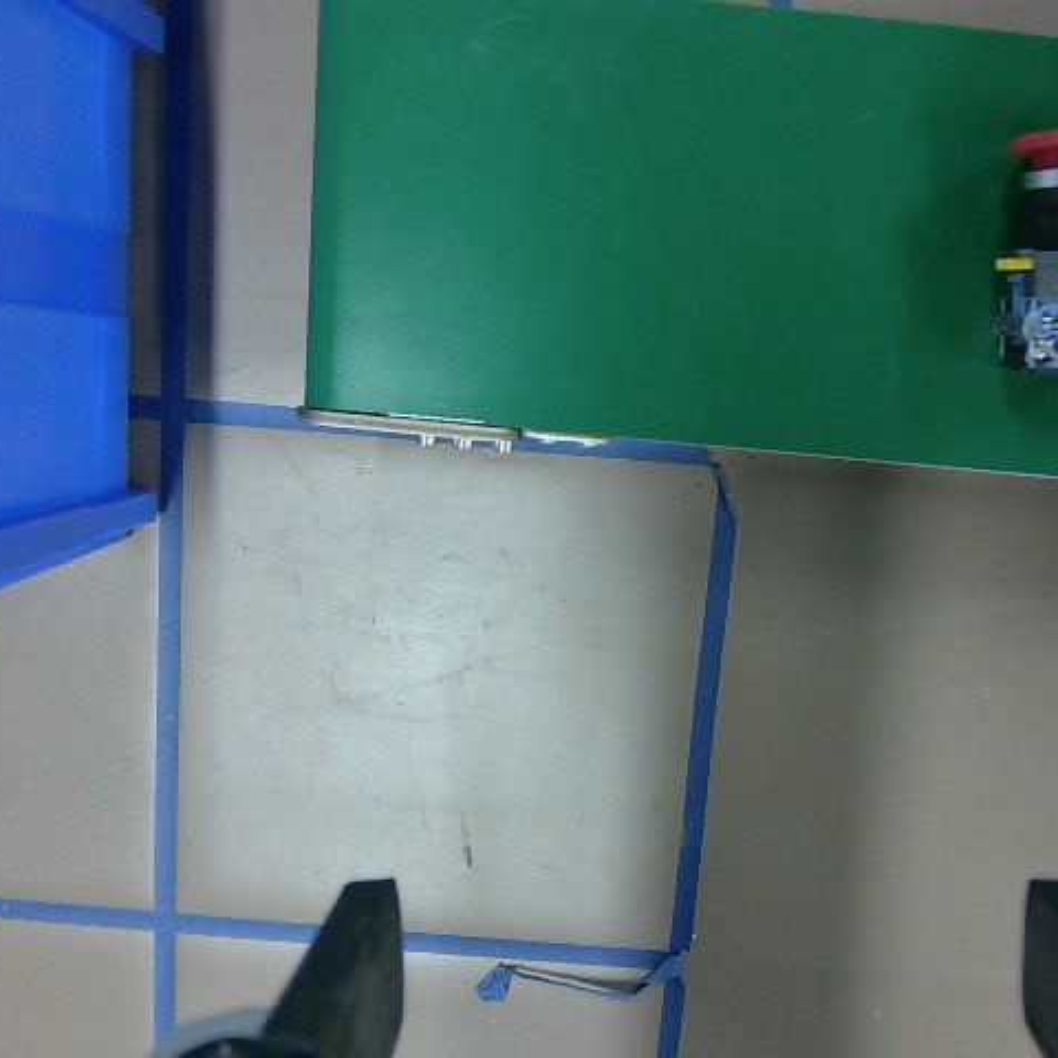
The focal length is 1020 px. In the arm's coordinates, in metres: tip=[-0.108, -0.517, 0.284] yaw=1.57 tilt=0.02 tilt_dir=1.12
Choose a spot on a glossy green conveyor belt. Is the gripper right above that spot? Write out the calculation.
Glossy green conveyor belt: pixel (673, 221)
Going straight down, the gripper lands at: (664, 582)
Error right in the picture ~ 0.004 m
Error up in the picture ~ 0.142 m
Picture right, in the arm's axes = (cos(yaw), sin(yaw)) = (cos(1.57), sin(1.57)) = (0.001, 1.000)
Picture up, in the arm's axes = (-sin(yaw), cos(yaw)) = (-1.000, 0.001)
Move = error right * picture right + error up * picture up = 0.004 * (0.001, 1.000) + 0.142 * (-1.000, 0.001) = (-0.142, 0.004) m
Goal = tip + move = (-0.108, -0.517) + (-0.142, 0.004) = (-0.250, -0.513) m
Length of the move = sqrt((-0.142)**2 + 0.004**2) = 0.142 m
Lined up (within 0.02 m)? 0.142 >= 0.02, so no
